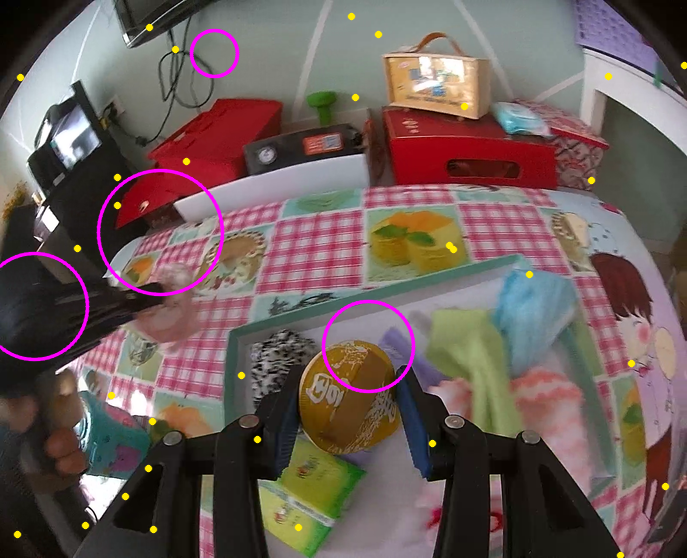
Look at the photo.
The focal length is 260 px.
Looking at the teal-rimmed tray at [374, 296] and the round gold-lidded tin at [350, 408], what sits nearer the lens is the round gold-lidded tin.
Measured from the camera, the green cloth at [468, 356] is 15.6 cm away.
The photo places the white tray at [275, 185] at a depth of 41.2 cm.
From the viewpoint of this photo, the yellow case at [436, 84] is 35.8 cm away.
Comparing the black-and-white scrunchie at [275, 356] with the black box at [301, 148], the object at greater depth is the black box.
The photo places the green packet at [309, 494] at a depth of 12.9 cm.
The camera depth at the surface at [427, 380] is 17.9 cm.
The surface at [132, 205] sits 50.6 cm from the camera.
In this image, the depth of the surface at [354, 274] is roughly 27.8 cm.
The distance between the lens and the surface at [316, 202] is 36.0 cm.
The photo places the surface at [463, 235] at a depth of 27.9 cm.
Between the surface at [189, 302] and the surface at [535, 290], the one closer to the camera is the surface at [535, 290].
